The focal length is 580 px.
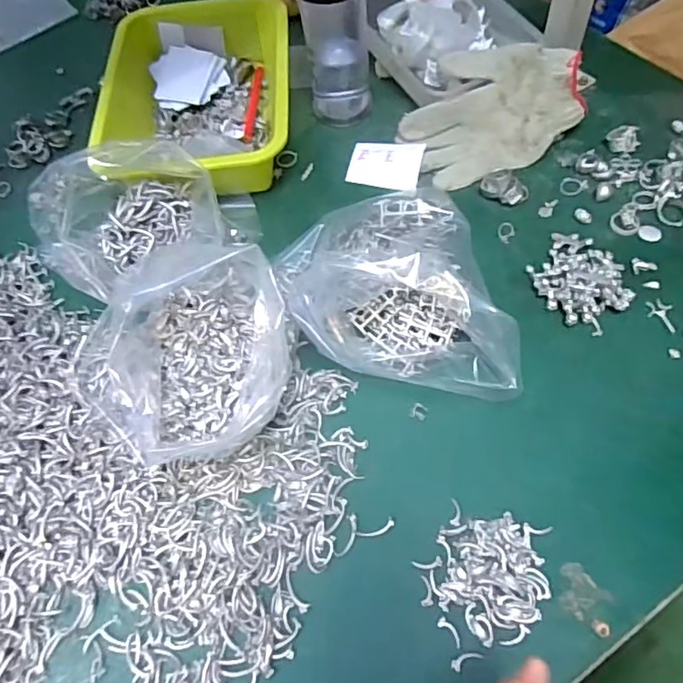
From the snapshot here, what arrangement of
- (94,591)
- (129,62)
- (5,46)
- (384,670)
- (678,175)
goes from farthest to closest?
(5,46), (129,62), (678,175), (94,591), (384,670)

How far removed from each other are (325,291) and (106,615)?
0.30m

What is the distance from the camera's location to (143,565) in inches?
16.49

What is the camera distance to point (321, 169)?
0.61 metres

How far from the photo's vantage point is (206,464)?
17.66 inches

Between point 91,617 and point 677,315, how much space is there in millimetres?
511

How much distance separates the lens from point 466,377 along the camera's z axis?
1.437 ft

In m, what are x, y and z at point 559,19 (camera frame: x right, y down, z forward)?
(0.227, -0.335, 0.601)

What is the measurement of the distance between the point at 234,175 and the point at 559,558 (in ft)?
1.48

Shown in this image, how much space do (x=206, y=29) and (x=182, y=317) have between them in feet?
1.30

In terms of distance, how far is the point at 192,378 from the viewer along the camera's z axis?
1.465 ft

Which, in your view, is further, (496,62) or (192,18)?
(192,18)

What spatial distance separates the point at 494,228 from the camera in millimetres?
549

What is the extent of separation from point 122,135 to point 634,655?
1.03 metres

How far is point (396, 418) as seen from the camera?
18.17 inches

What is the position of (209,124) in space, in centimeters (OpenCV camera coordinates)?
(-14.7, -24.3, 64.3)

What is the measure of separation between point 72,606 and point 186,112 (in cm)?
50.9

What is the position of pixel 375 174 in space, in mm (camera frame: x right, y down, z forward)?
(35, -172, 594)

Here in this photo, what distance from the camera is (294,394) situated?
474 mm

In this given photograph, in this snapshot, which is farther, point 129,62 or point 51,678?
point 129,62

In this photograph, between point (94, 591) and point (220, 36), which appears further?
point (220, 36)

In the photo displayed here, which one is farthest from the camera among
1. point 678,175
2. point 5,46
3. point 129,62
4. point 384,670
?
point 5,46

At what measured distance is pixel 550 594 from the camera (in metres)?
0.39
